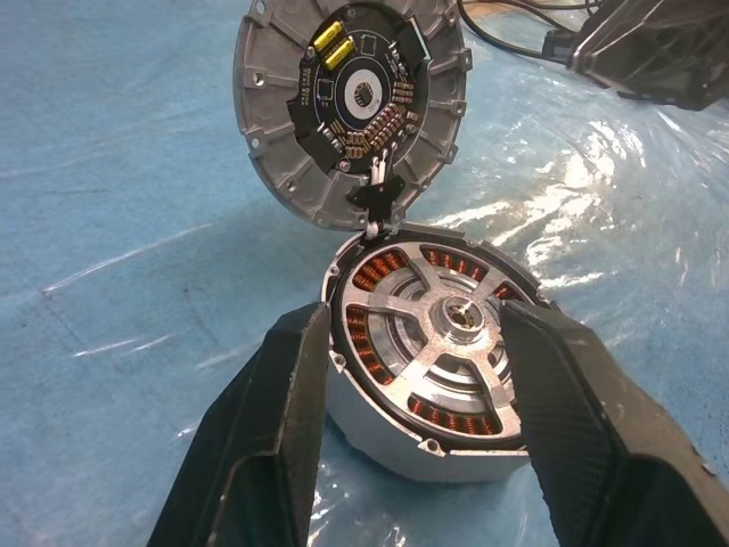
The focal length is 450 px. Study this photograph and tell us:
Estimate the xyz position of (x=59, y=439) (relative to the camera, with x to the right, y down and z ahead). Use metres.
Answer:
(-0.083, 0.043, 0.121)

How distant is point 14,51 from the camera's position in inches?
8.82

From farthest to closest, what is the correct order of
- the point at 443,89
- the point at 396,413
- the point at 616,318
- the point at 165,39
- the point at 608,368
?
1. the point at 165,39
2. the point at 616,318
3. the point at 443,89
4. the point at 396,413
5. the point at 608,368

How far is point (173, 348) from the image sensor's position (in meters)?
0.147

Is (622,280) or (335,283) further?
(622,280)

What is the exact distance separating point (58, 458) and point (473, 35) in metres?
0.527

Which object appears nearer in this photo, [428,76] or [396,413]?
[396,413]

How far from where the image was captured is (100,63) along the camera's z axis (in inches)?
9.36

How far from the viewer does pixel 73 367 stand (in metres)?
0.134

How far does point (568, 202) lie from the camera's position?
1.001 feet

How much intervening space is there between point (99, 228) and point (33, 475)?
0.091m

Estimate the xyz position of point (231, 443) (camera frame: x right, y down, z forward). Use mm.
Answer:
(-19, 23, 63)

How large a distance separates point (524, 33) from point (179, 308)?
1.921 ft

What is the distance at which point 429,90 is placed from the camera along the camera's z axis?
0.164m

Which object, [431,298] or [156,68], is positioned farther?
[156,68]

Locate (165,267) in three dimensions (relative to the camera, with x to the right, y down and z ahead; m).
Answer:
(-0.075, -0.006, 0.167)

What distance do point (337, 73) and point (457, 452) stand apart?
0.122 metres

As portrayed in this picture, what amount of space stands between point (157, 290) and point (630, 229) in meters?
0.302

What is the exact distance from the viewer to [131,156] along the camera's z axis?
198mm

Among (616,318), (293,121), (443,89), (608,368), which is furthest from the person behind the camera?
(616,318)

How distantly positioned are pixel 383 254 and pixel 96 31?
0.237 meters

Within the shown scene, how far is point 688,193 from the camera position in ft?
1.295

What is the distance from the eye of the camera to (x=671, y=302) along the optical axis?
0.267 m
